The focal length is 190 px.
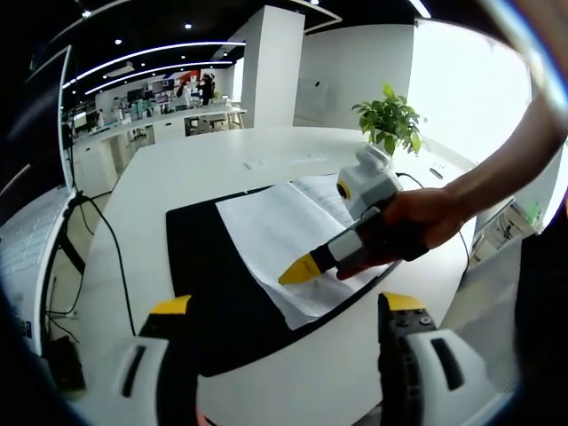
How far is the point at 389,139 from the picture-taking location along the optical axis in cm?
73.7

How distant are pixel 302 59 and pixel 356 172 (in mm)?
4071

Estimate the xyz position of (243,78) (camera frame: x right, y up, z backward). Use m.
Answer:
(-0.704, 2.221, -2.448)

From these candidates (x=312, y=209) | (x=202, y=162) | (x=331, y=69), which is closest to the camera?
(x=312, y=209)

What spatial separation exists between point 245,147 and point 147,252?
563 millimetres

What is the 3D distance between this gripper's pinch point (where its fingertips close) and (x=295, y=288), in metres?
0.12

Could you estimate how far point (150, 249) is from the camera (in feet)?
0.82

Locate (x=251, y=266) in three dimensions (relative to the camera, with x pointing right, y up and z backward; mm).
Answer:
(-49, -75, -254)

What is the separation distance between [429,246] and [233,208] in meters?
0.34

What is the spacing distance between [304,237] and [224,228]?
13.8 cm

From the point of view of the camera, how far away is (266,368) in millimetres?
143

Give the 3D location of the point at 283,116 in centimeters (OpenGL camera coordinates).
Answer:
(-4.5, 158.8, -279.6)

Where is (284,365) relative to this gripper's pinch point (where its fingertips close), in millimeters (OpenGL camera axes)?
(-5, -101, -33)

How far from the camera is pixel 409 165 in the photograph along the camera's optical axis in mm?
788

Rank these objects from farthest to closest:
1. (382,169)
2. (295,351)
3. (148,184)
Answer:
(148,184) → (382,169) → (295,351)

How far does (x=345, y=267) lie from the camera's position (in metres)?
0.21

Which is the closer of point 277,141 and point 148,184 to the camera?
point 148,184

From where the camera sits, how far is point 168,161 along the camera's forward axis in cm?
55.9

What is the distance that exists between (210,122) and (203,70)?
12.215 ft

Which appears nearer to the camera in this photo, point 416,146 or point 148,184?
point 148,184

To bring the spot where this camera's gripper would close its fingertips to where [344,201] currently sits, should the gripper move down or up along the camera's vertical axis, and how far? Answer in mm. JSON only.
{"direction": "up", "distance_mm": 74}

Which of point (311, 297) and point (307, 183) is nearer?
point (311, 297)

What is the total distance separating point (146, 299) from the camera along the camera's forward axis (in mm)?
180

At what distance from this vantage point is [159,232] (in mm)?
286

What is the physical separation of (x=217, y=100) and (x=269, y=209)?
472.3 cm

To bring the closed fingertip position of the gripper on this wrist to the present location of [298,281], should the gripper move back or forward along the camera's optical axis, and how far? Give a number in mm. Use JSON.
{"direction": "forward", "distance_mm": 96}

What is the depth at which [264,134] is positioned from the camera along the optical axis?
0.91 m
